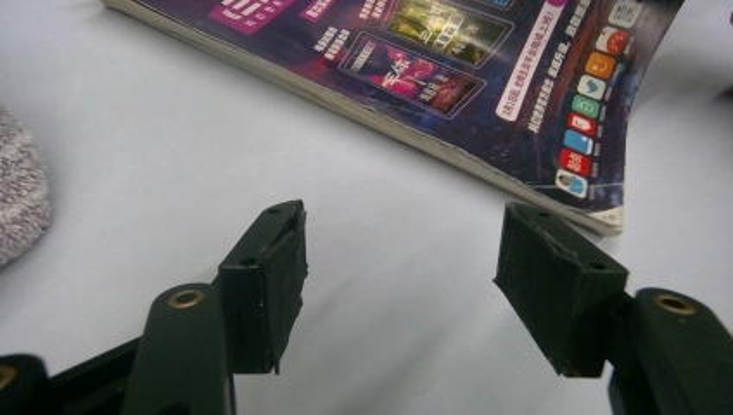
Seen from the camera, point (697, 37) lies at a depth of 274 mm.
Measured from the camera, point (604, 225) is 148 mm away.
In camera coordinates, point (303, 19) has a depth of 196 mm.
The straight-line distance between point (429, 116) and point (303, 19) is 89 mm.
